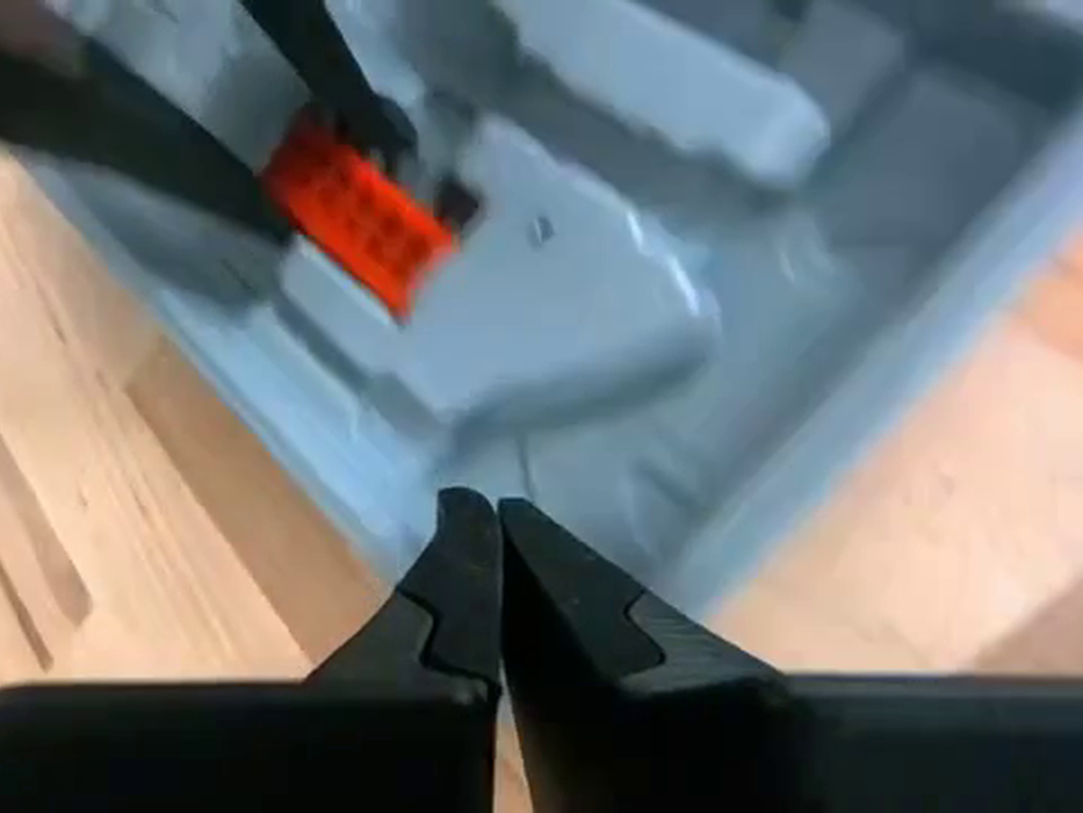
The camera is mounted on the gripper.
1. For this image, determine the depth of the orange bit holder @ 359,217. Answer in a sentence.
The range from the camera to the orange bit holder @ 359,217 is 0.152 metres.
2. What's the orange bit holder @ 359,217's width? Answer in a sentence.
A gripper closing on the orange bit holder @ 359,217 needs an opening of about 0.020 metres.
